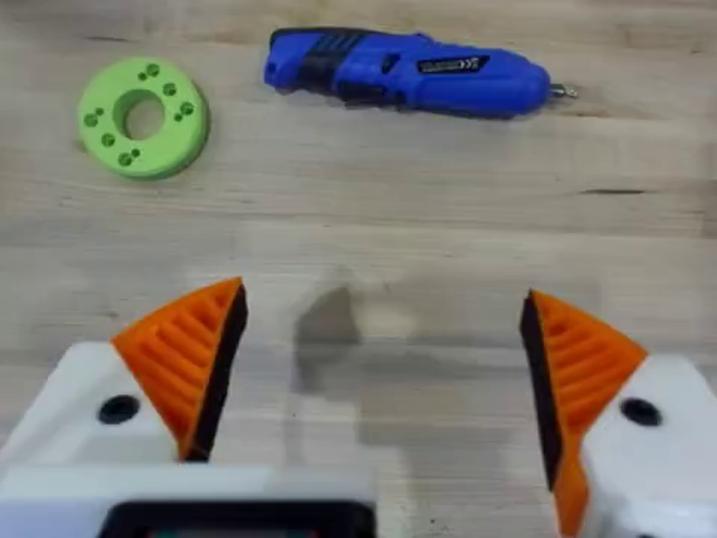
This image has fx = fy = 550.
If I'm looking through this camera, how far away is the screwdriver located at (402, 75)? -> 38.2 centimeters
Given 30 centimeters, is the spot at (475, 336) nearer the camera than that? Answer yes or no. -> no
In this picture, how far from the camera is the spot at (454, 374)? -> 40.8 centimeters
